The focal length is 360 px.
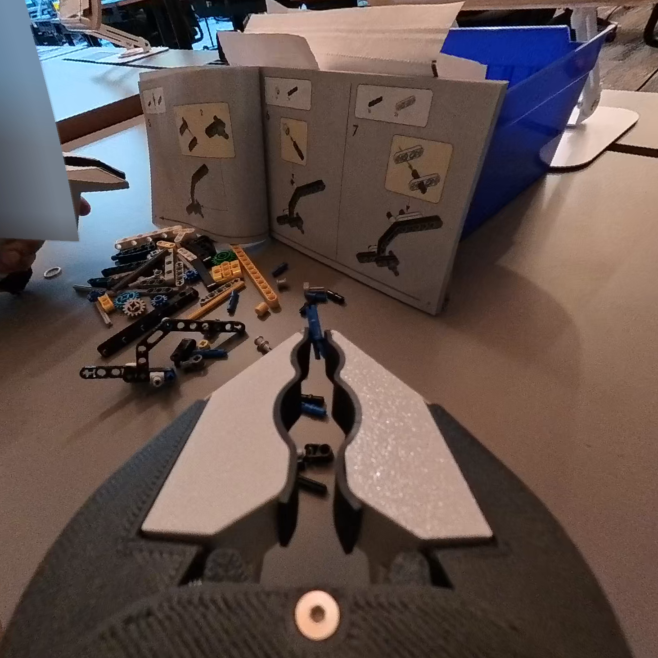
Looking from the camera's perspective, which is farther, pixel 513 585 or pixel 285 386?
pixel 285 386

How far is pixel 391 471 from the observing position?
0.240 ft

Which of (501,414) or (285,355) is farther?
(501,414)

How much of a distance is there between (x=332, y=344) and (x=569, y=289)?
0.214 metres

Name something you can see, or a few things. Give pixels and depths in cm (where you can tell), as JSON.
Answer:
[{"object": "blue pin", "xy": [314, 323]}, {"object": "part-built black bent-beam assembly", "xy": [142, 357], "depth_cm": 23.6}, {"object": "booklet", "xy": [308, 167], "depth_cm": 29.1}, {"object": "blue bin", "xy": [533, 129], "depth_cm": 29.6}]

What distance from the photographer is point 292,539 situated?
0.158 m

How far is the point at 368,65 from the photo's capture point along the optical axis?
23.7cm

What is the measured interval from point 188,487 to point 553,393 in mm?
199

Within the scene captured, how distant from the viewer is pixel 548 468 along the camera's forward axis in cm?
16.9

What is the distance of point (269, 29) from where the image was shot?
0.317m

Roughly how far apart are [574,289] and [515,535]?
24.3 cm

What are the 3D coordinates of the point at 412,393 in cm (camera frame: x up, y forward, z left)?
(-1.8, 9.8, -2.2)

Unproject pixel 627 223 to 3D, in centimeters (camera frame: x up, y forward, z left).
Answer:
(7.9, 30.1, -23.3)

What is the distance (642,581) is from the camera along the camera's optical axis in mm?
133

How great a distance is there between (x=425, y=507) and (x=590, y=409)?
0.171 m

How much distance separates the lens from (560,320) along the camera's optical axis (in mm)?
236

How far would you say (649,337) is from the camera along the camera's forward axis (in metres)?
0.218
